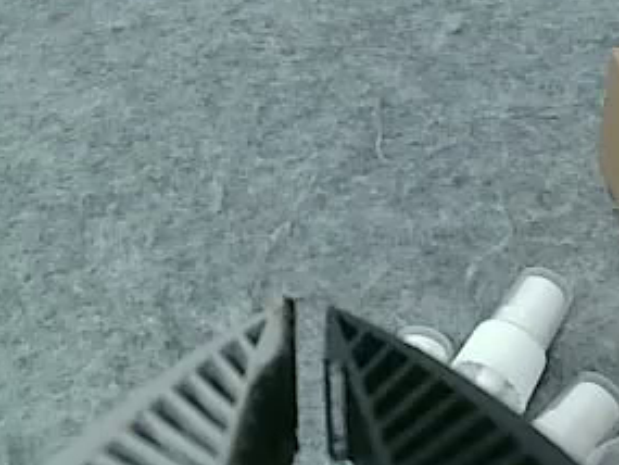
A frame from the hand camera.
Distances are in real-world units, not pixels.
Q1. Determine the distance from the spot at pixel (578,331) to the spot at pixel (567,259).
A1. 2.4 cm or so.

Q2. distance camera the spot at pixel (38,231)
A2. Roughly 32.0 cm from the viewpoint.

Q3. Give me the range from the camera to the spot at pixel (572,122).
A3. It's about 32.0 cm away.

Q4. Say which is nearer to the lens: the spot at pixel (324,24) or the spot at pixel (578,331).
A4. The spot at pixel (578,331) sits closer.

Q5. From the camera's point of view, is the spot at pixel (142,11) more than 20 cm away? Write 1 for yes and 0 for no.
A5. 1

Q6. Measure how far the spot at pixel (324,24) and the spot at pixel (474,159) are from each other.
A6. They're about 9.1 cm apart.

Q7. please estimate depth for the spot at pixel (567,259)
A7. Looks like 29.0 cm.

